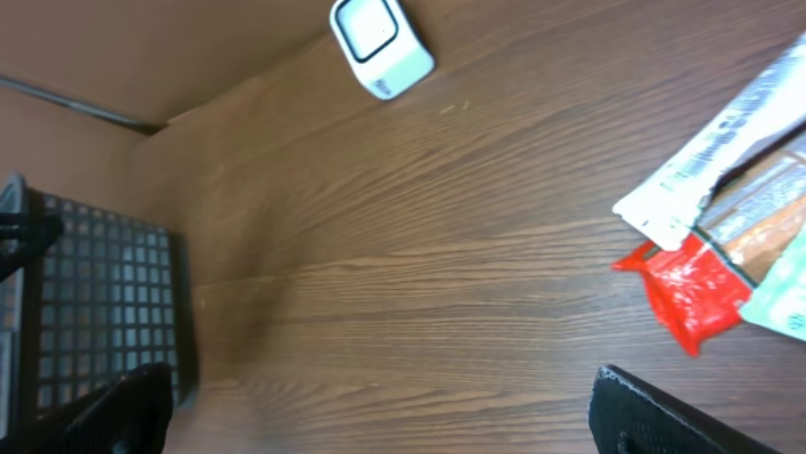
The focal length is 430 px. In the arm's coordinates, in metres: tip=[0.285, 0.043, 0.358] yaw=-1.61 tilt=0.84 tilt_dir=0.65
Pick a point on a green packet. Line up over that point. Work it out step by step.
Green packet: pixel (774, 309)
Spot straight below the gripper: (613, 330)
Offset right in the image: about 0.109 m
Offset up in the image: about 0.019 m
Image right, in the arm's axes = (cos(yaw), sin(yaw)) = (cos(-1.61), sin(-1.61)) = (-0.039, -0.999)
Image up, in the arm's axes = (-sin(yaw), cos(yaw)) = (0.999, -0.039)
Move = offset right * image right + offset up * image up = 0.109 * (-0.039, -0.999) + 0.019 * (0.999, -0.039) = (0.015, -0.110) m
Goal = tip + move = (0.285, 0.043) + (0.015, -0.110) = (0.300, -0.067) m
Length of the move = sqrt(0.015^2 + (-0.110)^2) = 0.111 m
Lined up before moving (within 0.02 m)? 0.111 >= 0.02, so no
